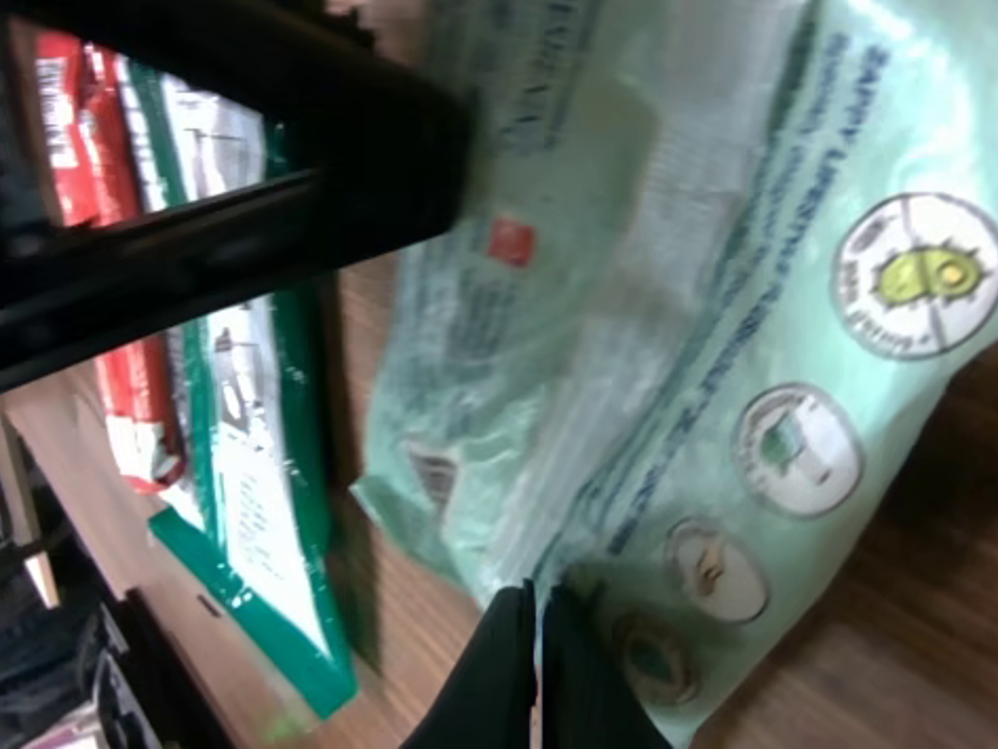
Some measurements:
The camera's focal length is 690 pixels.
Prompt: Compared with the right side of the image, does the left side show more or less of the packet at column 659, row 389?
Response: Less

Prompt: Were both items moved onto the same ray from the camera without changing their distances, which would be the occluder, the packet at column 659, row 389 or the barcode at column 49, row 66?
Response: The packet

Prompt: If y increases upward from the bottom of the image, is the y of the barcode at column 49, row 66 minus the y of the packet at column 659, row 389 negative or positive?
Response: Positive

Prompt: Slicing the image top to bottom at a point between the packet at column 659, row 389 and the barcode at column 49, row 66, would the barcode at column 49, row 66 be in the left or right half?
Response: Left

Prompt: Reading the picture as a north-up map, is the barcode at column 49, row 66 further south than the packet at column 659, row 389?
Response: No

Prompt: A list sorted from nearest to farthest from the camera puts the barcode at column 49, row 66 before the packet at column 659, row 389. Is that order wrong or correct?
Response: Wrong

